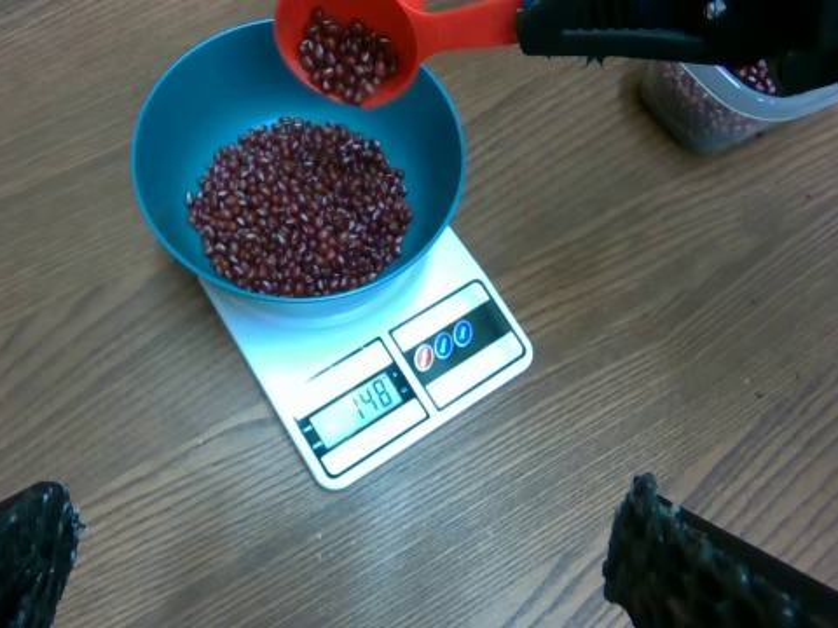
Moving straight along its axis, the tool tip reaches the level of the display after 20.4 centimetres.
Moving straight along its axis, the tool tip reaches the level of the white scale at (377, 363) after 21.7 centimetres.
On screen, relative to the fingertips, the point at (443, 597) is lower.
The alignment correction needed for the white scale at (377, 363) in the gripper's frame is 1.5 centimetres right and 10.0 centimetres down.
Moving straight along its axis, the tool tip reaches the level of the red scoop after 18.1 centimetres.
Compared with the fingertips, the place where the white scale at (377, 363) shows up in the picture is higher.
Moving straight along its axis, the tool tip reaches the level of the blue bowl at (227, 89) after 28.3 centimetres.
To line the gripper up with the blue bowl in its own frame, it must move 4.5 centimetres up.
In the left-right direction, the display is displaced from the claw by 1.3 centimetres right.
